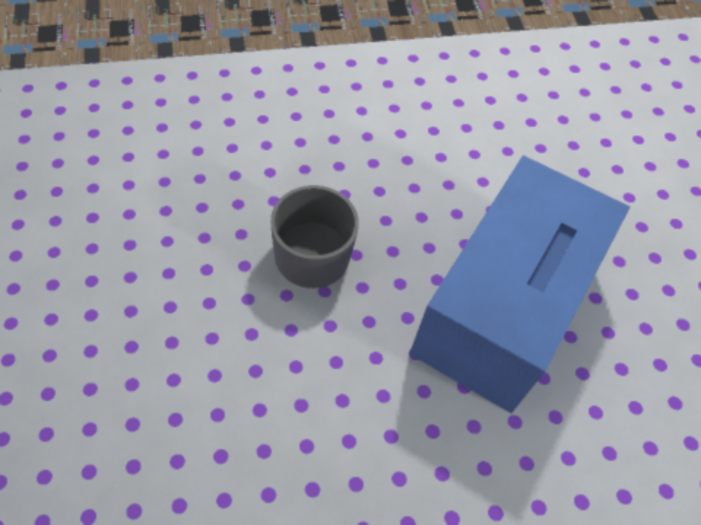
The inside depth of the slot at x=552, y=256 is 0.5 cm.
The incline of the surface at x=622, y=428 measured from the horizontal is 0°.
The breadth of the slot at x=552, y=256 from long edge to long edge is 1.0 cm.
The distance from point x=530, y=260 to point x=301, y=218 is 15.5 cm.
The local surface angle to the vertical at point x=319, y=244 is 90°.
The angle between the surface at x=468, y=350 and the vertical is 0°.
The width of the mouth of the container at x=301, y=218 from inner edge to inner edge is 5.1 cm.
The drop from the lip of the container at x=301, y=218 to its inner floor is 3.7 cm.
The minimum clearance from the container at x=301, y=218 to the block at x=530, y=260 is 6.2 cm.
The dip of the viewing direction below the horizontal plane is 59°.
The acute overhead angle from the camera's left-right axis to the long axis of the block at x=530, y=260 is 59°.
